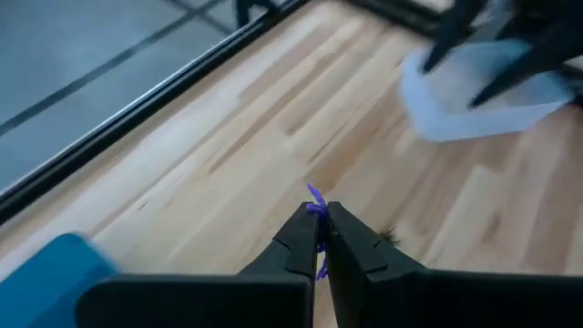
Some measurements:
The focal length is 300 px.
lens-to-spot at (513, 101) distance (inches): 18
depth order the spot at (138, 305) vs the spot at (299, 148) - farther: spot at (299, 148)
nearest to cam (the spot at (344, 270)|the spot at (16, 244)): spot at (344, 270)
camera range to the spot at (149, 206) (inches): 14
Euclidean the spot at (299, 148)–the spot at (513, 101) (inches): 13
the spot at (87, 230) camera range (inches): 14
